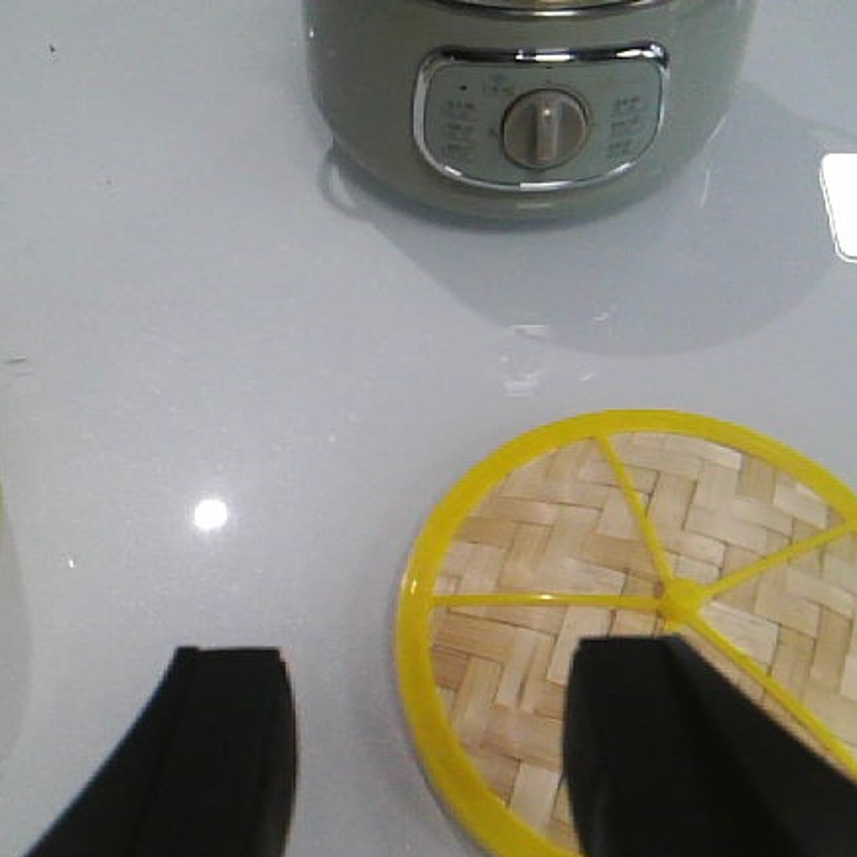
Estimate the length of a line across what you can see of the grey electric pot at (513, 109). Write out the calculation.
True size ≈ 21.5 cm
Opposite edges: (322, 109), (724, 109)
Size in pixels = 724 - 322 = 402 px
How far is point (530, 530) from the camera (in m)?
0.415
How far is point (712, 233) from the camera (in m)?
0.546
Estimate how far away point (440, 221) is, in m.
0.555
